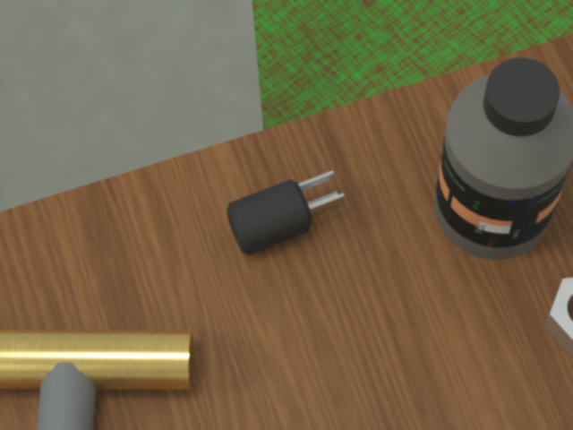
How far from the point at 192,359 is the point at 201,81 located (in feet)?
1.88

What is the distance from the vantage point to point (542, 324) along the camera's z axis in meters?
0.66

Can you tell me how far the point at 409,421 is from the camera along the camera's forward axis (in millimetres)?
645

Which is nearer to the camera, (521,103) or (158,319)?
(521,103)

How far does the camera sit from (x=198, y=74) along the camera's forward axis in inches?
46.52

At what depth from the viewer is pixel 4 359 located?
0.63 metres

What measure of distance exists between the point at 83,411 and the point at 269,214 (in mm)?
123

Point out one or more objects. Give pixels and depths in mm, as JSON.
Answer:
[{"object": "bottle", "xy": [504, 160], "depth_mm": 596}]

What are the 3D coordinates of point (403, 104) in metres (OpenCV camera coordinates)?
(0.058, -0.055, 0.710)

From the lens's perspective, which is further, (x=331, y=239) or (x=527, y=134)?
(x=331, y=239)

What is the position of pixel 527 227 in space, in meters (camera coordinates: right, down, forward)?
(0.109, 0.005, 0.645)

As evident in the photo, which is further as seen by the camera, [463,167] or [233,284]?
[233,284]

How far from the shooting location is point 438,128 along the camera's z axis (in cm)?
70.4

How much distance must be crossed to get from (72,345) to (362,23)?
3.591ft

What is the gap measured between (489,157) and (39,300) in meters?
0.22

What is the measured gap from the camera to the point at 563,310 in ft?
2.12

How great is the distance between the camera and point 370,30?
1673 millimetres

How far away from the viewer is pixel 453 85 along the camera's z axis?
2.343 ft
